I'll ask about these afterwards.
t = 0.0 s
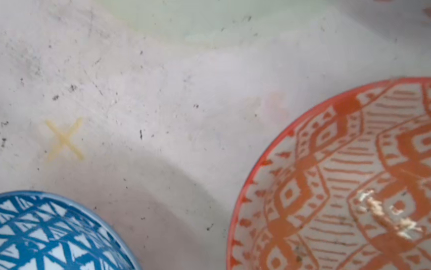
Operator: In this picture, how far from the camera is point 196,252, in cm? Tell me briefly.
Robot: About 16.9 cm from the camera.
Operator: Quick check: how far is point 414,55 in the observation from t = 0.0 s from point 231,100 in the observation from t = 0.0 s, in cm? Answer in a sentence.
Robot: It's about 8.7 cm.
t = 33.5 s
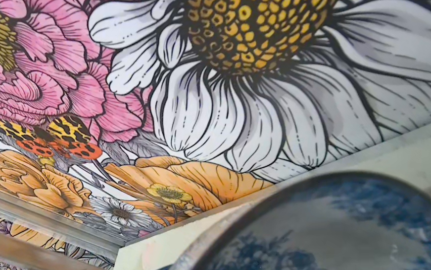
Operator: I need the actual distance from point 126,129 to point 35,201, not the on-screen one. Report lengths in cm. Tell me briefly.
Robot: 42.6 cm or so.
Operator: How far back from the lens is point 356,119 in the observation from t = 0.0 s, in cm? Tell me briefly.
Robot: Maybe 14.2 cm.
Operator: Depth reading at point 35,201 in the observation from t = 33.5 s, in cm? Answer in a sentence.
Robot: The camera is 62.6 cm from point 35,201 in the observation from t = 33.5 s.
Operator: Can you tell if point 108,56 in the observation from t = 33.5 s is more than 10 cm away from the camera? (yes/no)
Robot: yes
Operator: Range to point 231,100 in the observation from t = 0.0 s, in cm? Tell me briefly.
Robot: Somewhere near 19.2 cm.
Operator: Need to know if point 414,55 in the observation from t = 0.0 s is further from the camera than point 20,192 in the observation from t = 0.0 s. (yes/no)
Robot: yes
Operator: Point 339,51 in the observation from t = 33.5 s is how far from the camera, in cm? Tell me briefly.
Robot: Roughly 22.7 cm.
